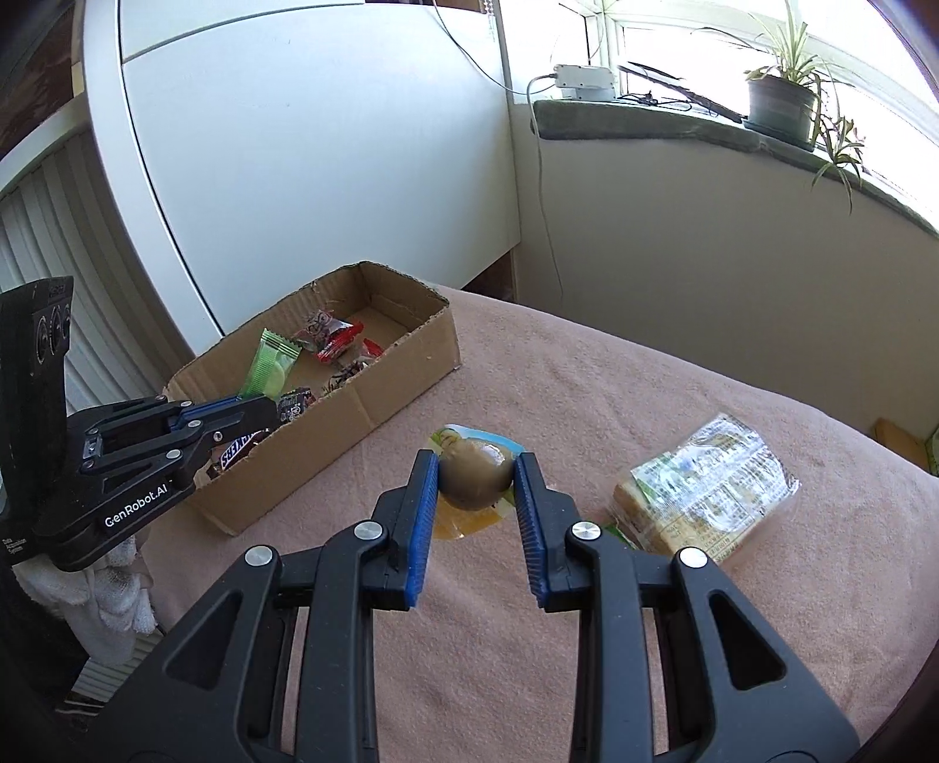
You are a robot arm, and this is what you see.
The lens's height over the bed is 8.4 inches.
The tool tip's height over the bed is 3.9 inches.
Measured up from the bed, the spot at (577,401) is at 0.0 inches.
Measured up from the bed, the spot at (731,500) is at 1.5 inches.
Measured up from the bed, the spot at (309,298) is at 1.8 inches.
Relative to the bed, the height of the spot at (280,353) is 4.4 inches.
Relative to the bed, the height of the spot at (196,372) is 2.0 inches.
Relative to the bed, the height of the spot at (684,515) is 1.4 inches.
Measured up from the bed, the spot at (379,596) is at 5.4 inches.
